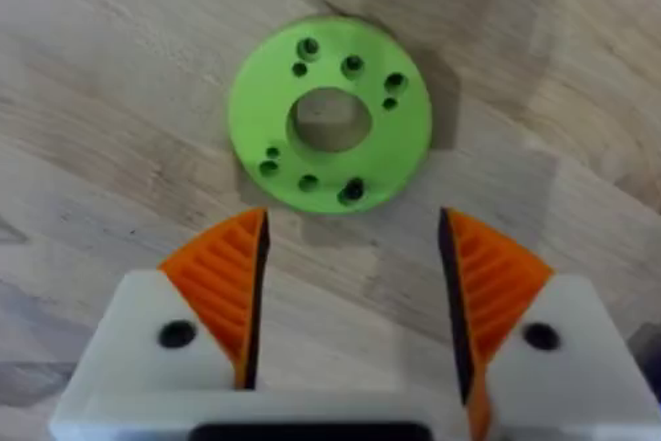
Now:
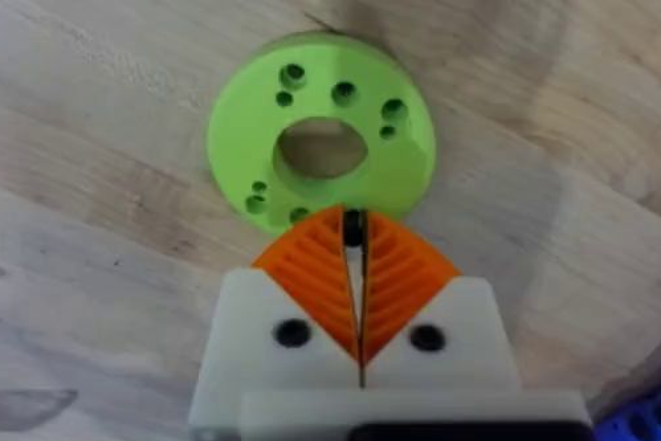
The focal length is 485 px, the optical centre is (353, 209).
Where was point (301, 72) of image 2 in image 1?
[316, 47]
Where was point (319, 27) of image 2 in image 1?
[333, 11]
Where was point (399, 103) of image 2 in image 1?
[400, 78]
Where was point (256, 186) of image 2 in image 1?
[270, 151]
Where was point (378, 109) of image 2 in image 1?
[382, 82]
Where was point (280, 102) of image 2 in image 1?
[295, 72]
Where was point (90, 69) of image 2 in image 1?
[127, 43]
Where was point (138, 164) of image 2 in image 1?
[161, 134]
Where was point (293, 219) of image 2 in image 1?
[300, 185]
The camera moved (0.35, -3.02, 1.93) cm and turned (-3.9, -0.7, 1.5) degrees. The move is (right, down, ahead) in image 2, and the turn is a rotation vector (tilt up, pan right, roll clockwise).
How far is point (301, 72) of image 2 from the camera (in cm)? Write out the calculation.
Match in image 1: (316, 47)
Lens distortion: small
Corrected for the turn = (316, 47) rotated by (3.9, 0.7, -1.5) degrees = (316, 11)
Shift in y = 11 - 72 = -61 px
Pixels from centre = 11 - 209 = -198 px
Depth = (focal length * move down - pixels from centre * move ahead) / shift = (485 * (-3.02) - (-198) * 1.93) / (-61) = (-1464.7 - (-382.14)) / (-61) = -1082.56 / (-61) = 17.7 cm
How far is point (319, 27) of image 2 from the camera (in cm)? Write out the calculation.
Match in image 1: (333, 11)
Lens distortion: small
Corrected for the turn = (333, 11) rotated by (3.9, 0.7, -1.5) degrees = (333, -28)
Shift in y = -28 - 27 = -55 px
Pixels from centre = -28 - 209 = -237 px
Depth = (focal length * move down - pixels from centre * move ahead) / shift = (485 * (-3.02) - (-237) * 1.93) / (-55) = (-1464.7 - (-457.41)) / (-55) = -1007.29 / (-55) = 18.3 cm
